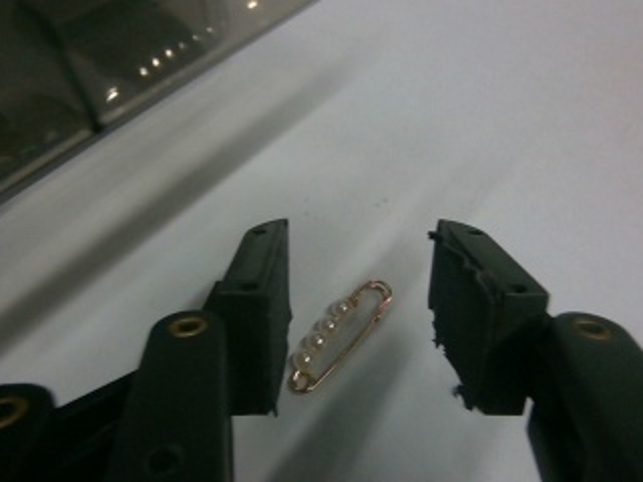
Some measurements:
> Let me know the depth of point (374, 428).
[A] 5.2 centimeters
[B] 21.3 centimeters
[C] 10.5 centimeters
C
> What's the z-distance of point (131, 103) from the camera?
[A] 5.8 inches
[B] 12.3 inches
A
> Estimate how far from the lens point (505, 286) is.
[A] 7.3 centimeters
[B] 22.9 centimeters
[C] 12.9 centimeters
A
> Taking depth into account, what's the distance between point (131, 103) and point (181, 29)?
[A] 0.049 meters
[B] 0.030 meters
B
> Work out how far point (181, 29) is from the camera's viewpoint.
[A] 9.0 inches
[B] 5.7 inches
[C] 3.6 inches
B
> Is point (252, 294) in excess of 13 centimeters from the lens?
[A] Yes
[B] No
B
